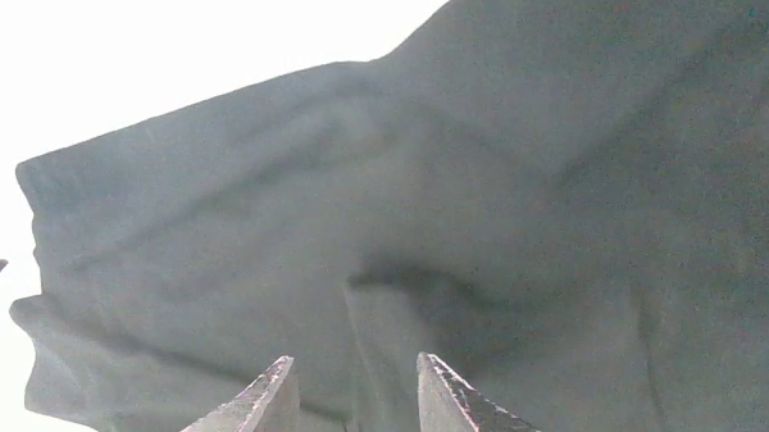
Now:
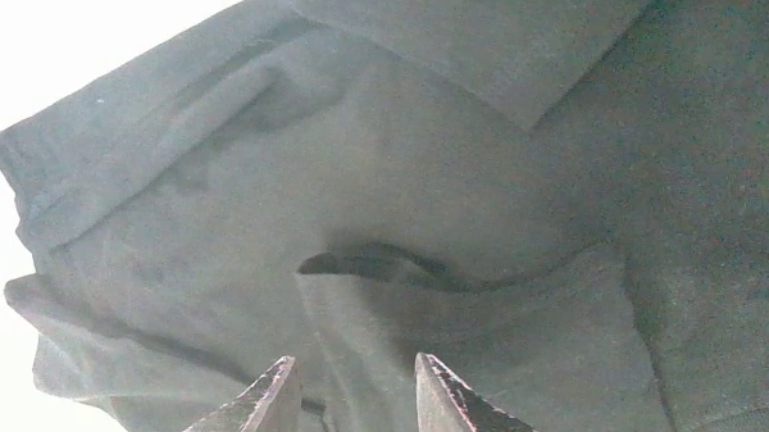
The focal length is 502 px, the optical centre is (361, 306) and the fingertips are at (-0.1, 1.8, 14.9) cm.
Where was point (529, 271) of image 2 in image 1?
[547, 292]
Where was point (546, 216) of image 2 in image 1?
[564, 247]
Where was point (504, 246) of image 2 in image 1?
[526, 271]
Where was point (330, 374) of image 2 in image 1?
[358, 384]
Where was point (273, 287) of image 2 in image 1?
[308, 305]
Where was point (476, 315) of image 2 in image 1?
[497, 328]
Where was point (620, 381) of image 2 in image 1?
[620, 386]
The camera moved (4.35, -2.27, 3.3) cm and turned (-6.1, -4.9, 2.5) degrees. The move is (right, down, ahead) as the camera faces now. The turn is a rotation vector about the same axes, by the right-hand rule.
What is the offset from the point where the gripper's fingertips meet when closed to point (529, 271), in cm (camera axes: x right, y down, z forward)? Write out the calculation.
Same point in image 1: (547, 292)
Lens distortion: small
Without the rotation = (547, 292) rotated by (6.1, 4.9, -2.5) degrees = (598, 227)
Parallax in x = 598 - 529 = 69 px
Pixels from centre = 598 - 361 = 237 px
Depth = (focal length * move right - pixels from centre * move ahead) / parallax = (502 * 4.35 - 237 * 3.3) / 69 = (2183.7 - 782.1) / 69 = 1401.6 / 69 = 20.3 cm
Right of the camera = (x - centre x) * depth / focal length = (529 - 361) * 20.3 / 502 = 6.8 cm
Down from the camera = (y - centre y) * depth / focal length = (271 - 306) * 20.3 / 502 = -1.4 cm
Offset = (right, down, depth) - fingertips = (6.8, -1.4, 20.3) - (-0.1, 1.8, 14.9) = (6.9, -3.2, 5.4) cm
Between the fingers? no
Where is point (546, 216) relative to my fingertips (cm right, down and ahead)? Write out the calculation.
Same point in image 1: (564, 247)
Lens distortion: small
Without the rotation = (564, 247) rotated by (6.1, 4.9, -2.5) degrees = (616, 178)
Parallax in x = 616 - 546 = 70 px
Pixels from centre = 616 - 361 = 255 px
Depth = (focal length * move right - pixels from centre * move ahead) / parallax = (502 * 4.35 - 255 * 3.3) / 70 = (2183.7 - 841.5) / 70 = 1342.2 / 70 = 19.2 cm
Right of the camera = (x - centre x) * depth / focal length = (546 - 361) * 19.2 / 502 = 7.1 cm
Down from the camera = (y - centre y) * depth / focal length = (216 - 306) * 19.2 / 502 = -3.4 cm
Offset = (right, down, depth) - fingertips = (7.1, -3.4, 19.2) - (-0.1, 1.8, 14.9) = (7.2, -5.2, 4.3) cm
Between the fingers? no
